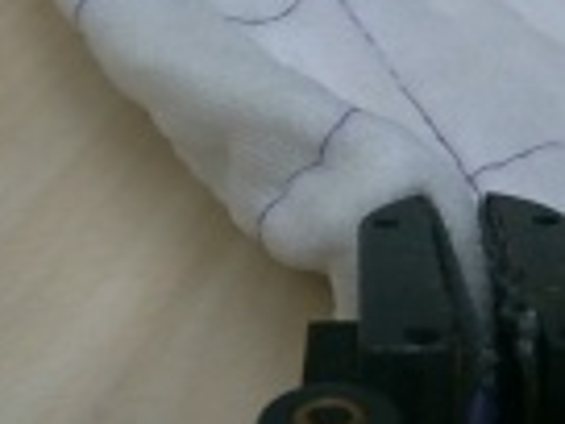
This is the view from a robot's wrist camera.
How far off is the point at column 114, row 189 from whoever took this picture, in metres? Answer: Around 0.141 metres
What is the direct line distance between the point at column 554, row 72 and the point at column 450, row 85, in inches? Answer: Around 0.8 inches
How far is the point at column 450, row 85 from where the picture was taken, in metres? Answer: Around 0.144 metres
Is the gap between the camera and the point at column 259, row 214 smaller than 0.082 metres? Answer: No
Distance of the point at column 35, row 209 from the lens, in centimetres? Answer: Around 13.8 centimetres
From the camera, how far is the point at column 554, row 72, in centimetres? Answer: Around 14.8 centimetres
